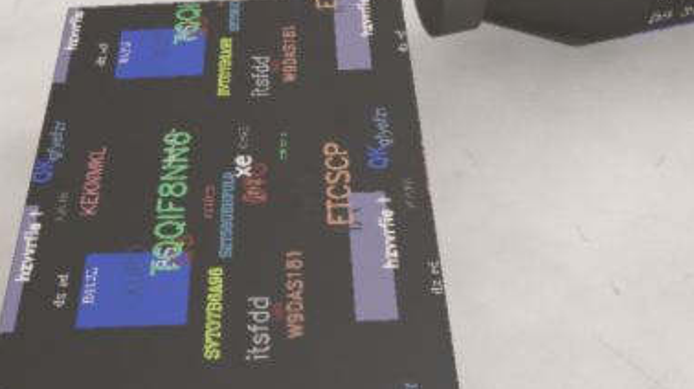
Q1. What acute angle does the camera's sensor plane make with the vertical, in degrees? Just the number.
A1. 47

